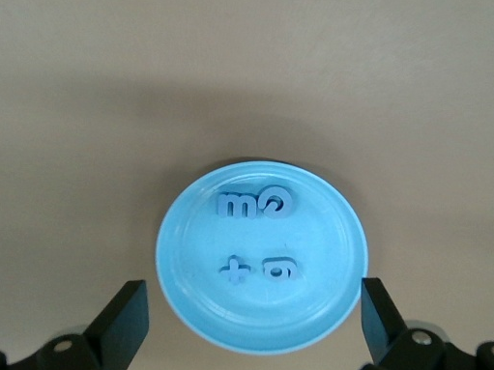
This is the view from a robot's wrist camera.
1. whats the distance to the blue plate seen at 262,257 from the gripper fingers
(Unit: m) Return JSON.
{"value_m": 0.205}
